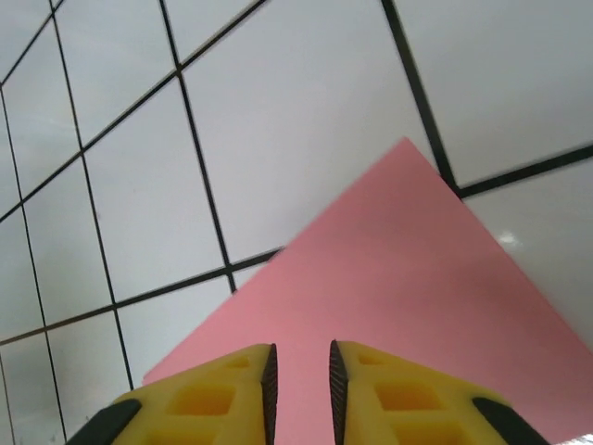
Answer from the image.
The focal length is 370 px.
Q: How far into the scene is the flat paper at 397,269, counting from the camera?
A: 12.3 cm
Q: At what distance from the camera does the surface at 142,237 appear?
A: 20.0 cm
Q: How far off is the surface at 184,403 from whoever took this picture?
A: 6.9 cm
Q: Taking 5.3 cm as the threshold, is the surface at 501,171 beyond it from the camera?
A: yes
